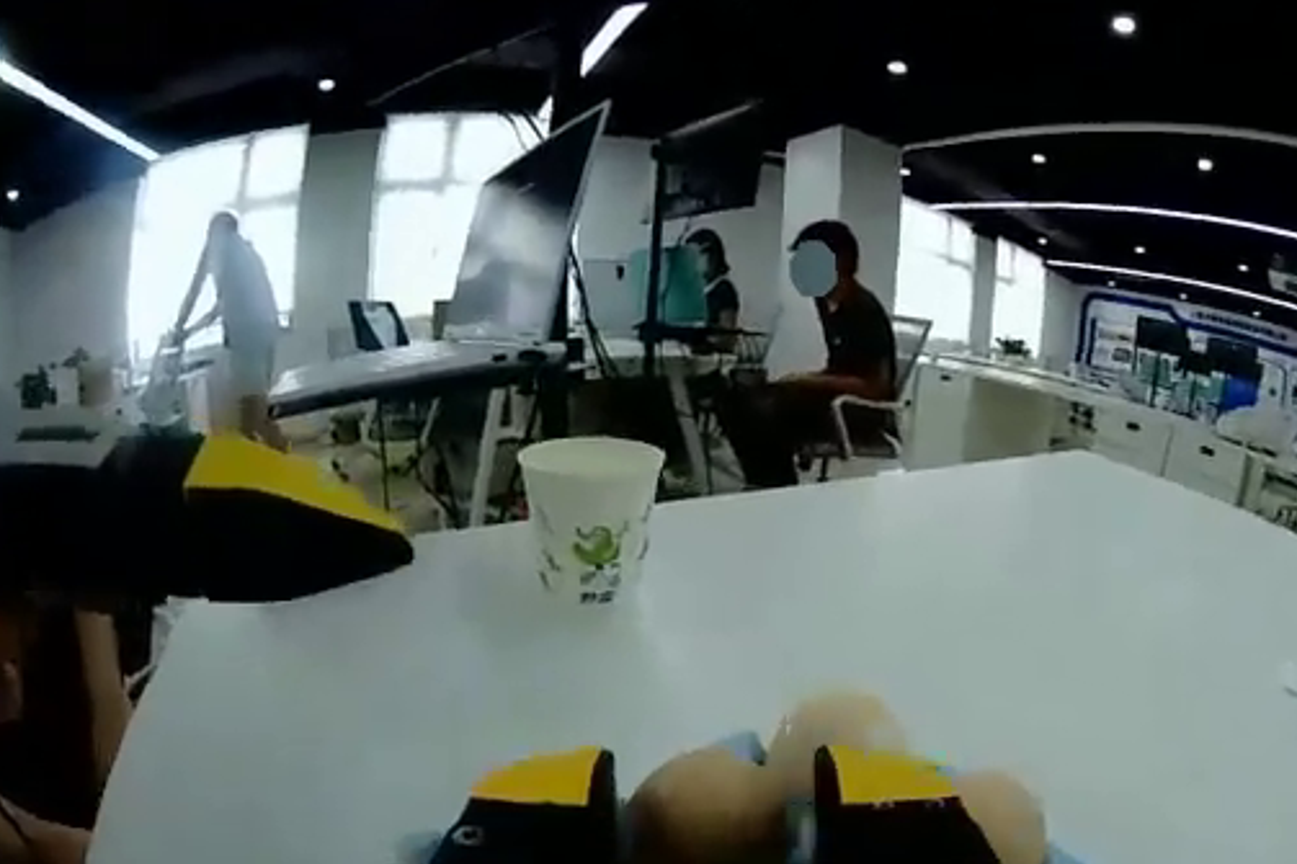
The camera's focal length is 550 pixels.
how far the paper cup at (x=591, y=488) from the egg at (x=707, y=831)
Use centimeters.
The distance separating the paper cup at (x=591, y=488) and the egg at (x=707, y=831) is roughly 16.6 centimeters.
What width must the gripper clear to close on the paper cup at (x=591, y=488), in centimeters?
The breadth of the paper cup at (x=591, y=488) is about 5.6 centimeters.
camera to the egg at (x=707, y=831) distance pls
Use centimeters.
From the lens, the egg at (x=707, y=831) is about 10.3 centimeters away.
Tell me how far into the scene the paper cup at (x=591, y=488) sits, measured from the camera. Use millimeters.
The range from the camera to the paper cup at (x=591, y=488) is 240 millimeters.
